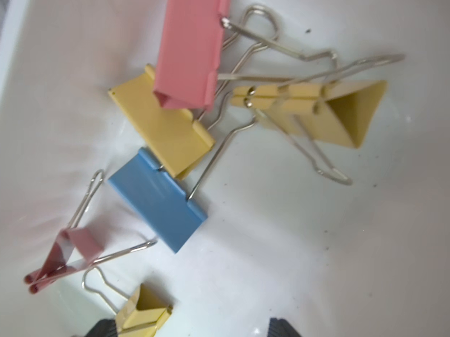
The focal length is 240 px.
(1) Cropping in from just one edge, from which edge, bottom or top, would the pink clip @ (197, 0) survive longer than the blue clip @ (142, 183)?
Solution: bottom
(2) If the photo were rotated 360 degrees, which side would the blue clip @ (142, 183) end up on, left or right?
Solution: left
